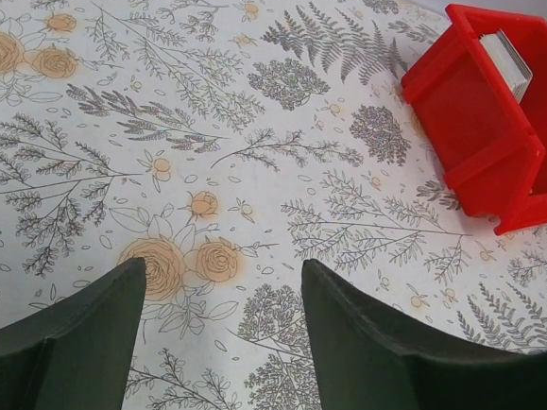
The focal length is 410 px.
The camera is separated from the spot at pixel 136,298 by 5 inches.
Of the spot at pixel 19,222 and the spot at pixel 43,87, the one farther from the camera is the spot at pixel 43,87.
The camera sees the spot at pixel 69,234 at a depth of 9 inches.
The photo places the spot at pixel 282,198 at a depth of 11 inches.
Relative to the camera, the spot at pixel 442,350 sits at a depth of 3 inches.
The z-distance from the camera to the spot at pixel 299,8 is 16 inches.
